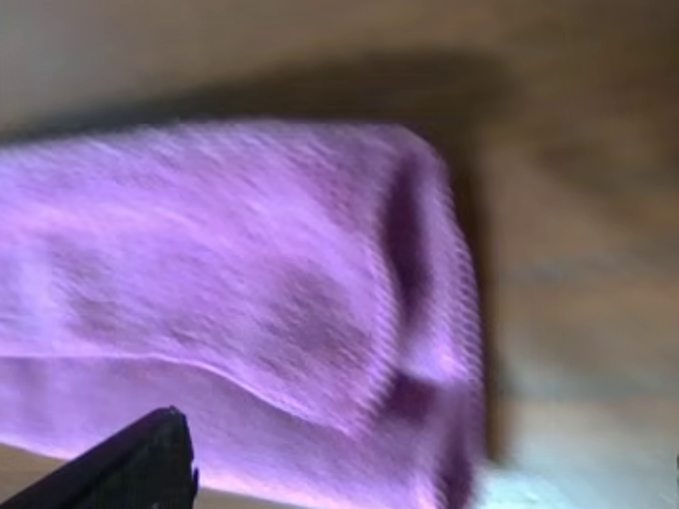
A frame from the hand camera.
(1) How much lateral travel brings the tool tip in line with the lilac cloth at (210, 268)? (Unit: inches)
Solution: 2.5 left
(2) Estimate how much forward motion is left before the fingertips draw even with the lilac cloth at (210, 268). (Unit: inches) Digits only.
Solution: 3.6
